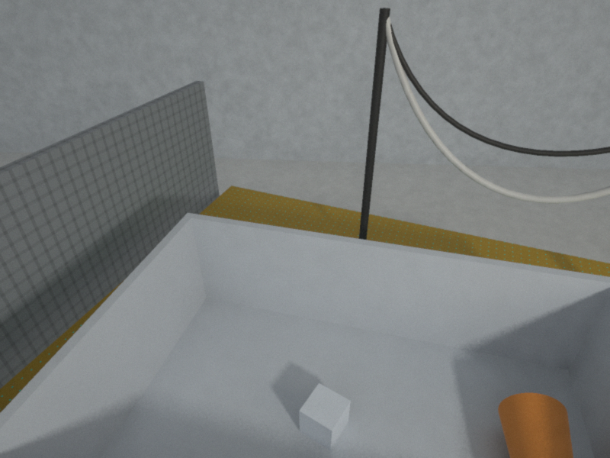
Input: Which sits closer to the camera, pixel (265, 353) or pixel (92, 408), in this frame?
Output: Pixel (92, 408).
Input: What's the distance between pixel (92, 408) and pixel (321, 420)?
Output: ~10.4 inches.
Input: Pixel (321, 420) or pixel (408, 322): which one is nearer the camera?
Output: Pixel (321, 420).
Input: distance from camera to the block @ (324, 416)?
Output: ~19.3 inches.
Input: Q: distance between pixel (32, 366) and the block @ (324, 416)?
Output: ~17.4 inches.
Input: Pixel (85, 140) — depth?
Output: ~26.8 inches.
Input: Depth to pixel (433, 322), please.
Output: ~24.2 inches.
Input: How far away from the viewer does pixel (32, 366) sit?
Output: ~24.0 inches.
